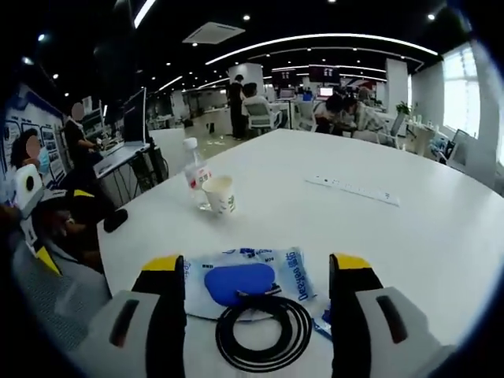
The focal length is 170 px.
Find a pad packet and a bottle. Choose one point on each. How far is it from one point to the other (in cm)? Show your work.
Pad packet: at (296, 272), depth ≈ 22.6 cm
Bottle: at (194, 177), depth ≈ 36.3 cm
Difference across the image ≈ 25.4 cm
Depth difference = 36.3 − 22.6 = 13.7 cm
Distance = √(difference across the image² + depth difference²) = √(25.4² + 13.7²) = 28.9 cm
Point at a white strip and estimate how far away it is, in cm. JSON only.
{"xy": [353, 190], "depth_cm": 41.1}
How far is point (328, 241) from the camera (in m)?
0.28
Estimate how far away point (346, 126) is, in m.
1.99
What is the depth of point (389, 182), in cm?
41.9
